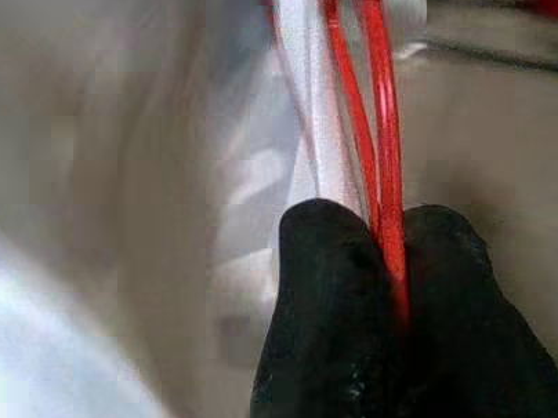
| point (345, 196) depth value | 10.2 cm |
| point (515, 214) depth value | 83.6 cm |
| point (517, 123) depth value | 88.1 cm |
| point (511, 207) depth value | 84.0 cm |
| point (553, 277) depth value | 81.1 cm |
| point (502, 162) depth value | 86.3 cm |
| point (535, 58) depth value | 92.8 cm |
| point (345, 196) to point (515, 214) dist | 81.5 cm |
